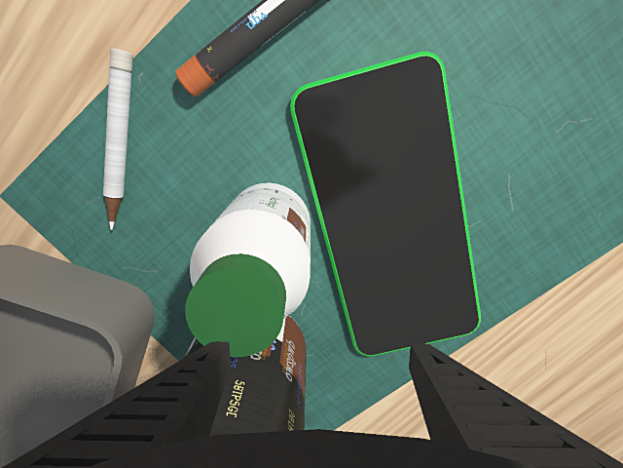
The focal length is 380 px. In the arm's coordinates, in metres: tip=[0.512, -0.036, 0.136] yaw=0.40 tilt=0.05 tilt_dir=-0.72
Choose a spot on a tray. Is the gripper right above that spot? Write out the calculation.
Tray: pixel (61, 352)
Where the gripper would land: (315, 224)
Gap right in the picture ≈ -0.153 m
Gap up in the picture ≈ -0.080 m
Picture right, in the arm's axes = (cos(yaw), sin(yaw)) = (cos(0.40), sin(0.40)) = (0.921, 0.389)
Picture up, in the arm's axes = (-sin(yaw), cos(yaw)) = (-0.389, 0.921)
Move = gap right × picture right + gap up × picture up = -0.153 × (0.921, 0.389) + (-0.080) × (-0.389, 0.921) = (-0.110, -0.133) m
Target = tip + move = (0.512, -0.036) + (-0.110, -0.133) = (0.402, -0.169) m
Distance to move = √((-0.110)² + (-0.133)²) = 0.173 m
Lined up (within 0.02 m)? 0.173 ≥ 0.02, so no
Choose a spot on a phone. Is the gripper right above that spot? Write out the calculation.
Phone: pixel (390, 202)
Where the gripper would land: (315, 224)
Gap right in the picture ≈ 0.039 m
Gap up in the picture ≈ 0.014 m
Picture right, in the arm's axes = (cos(yaw), sin(yaw)) = (cos(0.40), sin(0.40)) = (0.921, 0.389)
Picture up, in the arm's axes = (-sin(yaw), cos(yaw)) = (-0.389, 0.921)
Move = gap right × picture right + gap up × picture up = 0.039 × (0.921, 0.389) + 0.014 × (-0.389, 0.921) = (0.030, 0.028) m
Target = tip + move = (0.512, -0.036) + (0.030, 0.028) = (0.542, -0.008) m
Distance to move = √(0.030² + 0.028²) = 0.041 m
Lined up (within 0.02 m)? 0.041 ≥ 0.02, so no
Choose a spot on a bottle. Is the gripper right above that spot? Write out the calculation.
Bottle: pixel (250, 269)
Where the gripper would land: (315, 224)
Gap right in the picture ≈ -0.020 m
Gap up in the picture ≈ 0.014 m, after correcting for the viewing angle (in raw pixels, the point is below the landing spot)
Picture right, in the arm's axes = (cos(yaw), sin(yaw)) = (cos(0.40), sin(0.40)) = (0.921, 0.389)
Picture up, in the arm's axes = (-sin(yaw), cos(yaw)) = (-0.389, 0.921)
Move = gap right × picture right + gap up × picture up = -0.020 × (0.921, 0.389) + 0.014 × (-0.389, 0.921) = (-0.024, 0.005) m
Target = tip + move = (0.512, -0.036) + (-0.024, 0.005) = (0.488, -0.031) m
Distance to move = √((-0.024)² + 0.005²) = 0.025 m
Lined up (within 0.02 m)? 0.025 ≥ 0.02, so no
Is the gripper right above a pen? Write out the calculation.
Pen: pixel (117, 130)
Where the gripper would land: (315, 224)
Gap right in the picture ≈ -0.097 m
Gap up in the picture ≈ 0.051 m
Picture right, in the arm's axes = (cos(yaw), sin(yaw)) = (cos(0.40), sin(0.40)) = (0.921, 0.389)
Picture up, in the arm's axes = (-sin(yaw), cos(yaw)) = (-0.389, 0.921)
Move = gap right × picture right + gap up × picture up = -0.097 × (0.921, 0.389) + 0.051 × (-0.389, 0.921) = (-0.109, 0.009) m
Target = tip + move = (0.512, -0.036) + (-0.109, 0.009) = (0.403, -0.027) m
Distance to move = √((-0.109)² + 0.009²) = 0.109 m
Lined up (within 0.02 m)? 0.109 ≥ 0.02, so no
